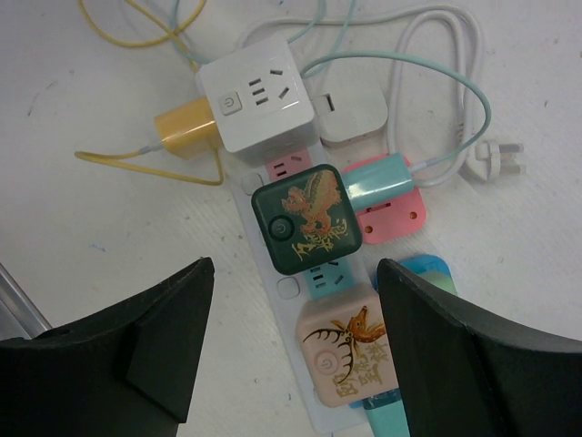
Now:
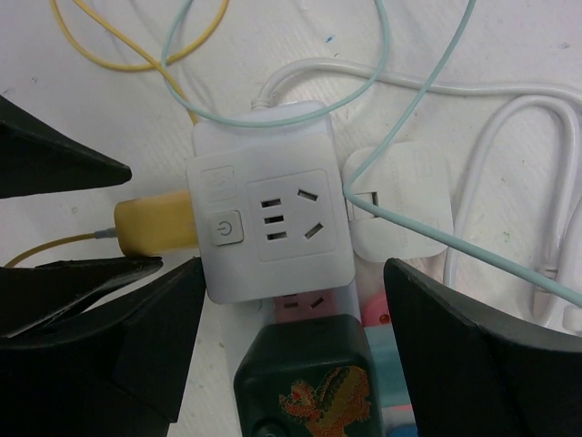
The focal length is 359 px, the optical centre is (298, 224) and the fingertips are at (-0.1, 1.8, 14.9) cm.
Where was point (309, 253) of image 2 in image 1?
[283, 107]
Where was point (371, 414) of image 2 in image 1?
[342, 198]
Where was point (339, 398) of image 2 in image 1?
[319, 192]
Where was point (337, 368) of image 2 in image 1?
[315, 173]
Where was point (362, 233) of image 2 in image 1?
[324, 123]
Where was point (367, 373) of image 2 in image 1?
[334, 173]
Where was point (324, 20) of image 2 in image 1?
out of view
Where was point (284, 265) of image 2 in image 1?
[269, 117]
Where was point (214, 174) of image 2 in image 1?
[216, 73]
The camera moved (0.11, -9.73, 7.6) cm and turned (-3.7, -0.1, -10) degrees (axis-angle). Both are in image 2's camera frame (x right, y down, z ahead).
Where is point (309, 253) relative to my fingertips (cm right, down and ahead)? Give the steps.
In image 1: (283, 107)
Lens distortion: small
Without the rotation = (283, 107) rotated by (3.7, 0.1, 10) degrees = (306, 80)
Parallax in y = 80 - 253 = -173 px
Pixels from centre = 80 - 224 = -144 px
Depth = (focal length * move down - pixels from centre * move ahead) / parallax = (359 * (-9.73) - (-144) * 7.6) / (-173) = (-3493.07 - (-1094.4)) / (-173) = -2398.67 / (-173) = 13.9 cm
Right of the camera = (x - centre x) * depth / focal length = (309 - 298) * 13.9 / 359 = 0.4 cm
Down from the camera = (y - centre y) * depth / focal length = (253 - 224) * 13.9 / 359 = 1.1 cm
From the fingertips = (right, down, depth) - fingertips = (0.4, 1.1, 13.9) - (-0.1, 1.8, 14.9) = (0.5, -0.7, -1.0) cm
Between the fingers? maybe
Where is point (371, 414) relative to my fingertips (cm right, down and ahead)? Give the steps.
In image 1: (342, 198)
Lens distortion: small
Without the rotation = (342, 198) rotated by (3.7, 0.1, 10) degrees = (349, 183)
Parallax in y = 183 - 414 = -231 px
Pixels from centre = 183 - 224 = -41 px
Depth = (focal length * move down - pixels from centre * move ahead) / parallax = (359 * (-9.73) - (-41) * 7.6) / (-231) = (-3493.07 - (-311.6)) / (-231) = -3181.47 / (-231) = 13.8 cm
Right of the camera = (x - centre x) * depth / focal length = (371 - 298) * 13.8 / 359 = 2.8 cm
Down from the camera = (y - centre y) * depth / focal length = (414 - 224) * 13.8 / 359 = 7.3 cm
From the fingertips = (right, down, depth) - fingertips = (2.8, 7.3, 13.8) - (-0.1, 1.8, 14.9) = (2.9, 5.5, -1.1) cm
Between the fingers? no
